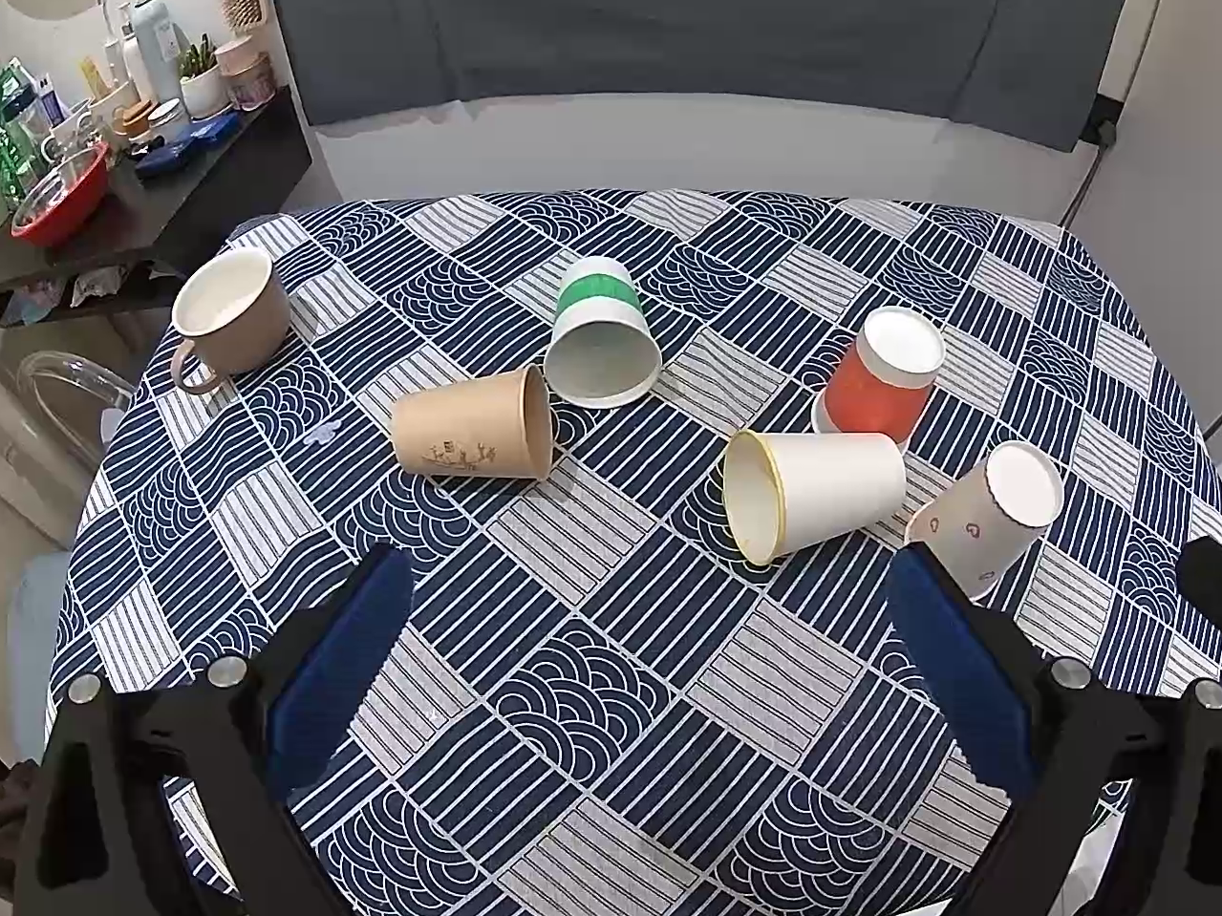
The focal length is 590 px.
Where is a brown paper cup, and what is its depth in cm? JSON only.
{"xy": [475, 428], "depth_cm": 31.0}
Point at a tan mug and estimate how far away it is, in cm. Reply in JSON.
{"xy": [252, 325], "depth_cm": 36.5}
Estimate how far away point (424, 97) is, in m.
0.662
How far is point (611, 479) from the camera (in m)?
0.356
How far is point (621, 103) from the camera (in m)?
0.691
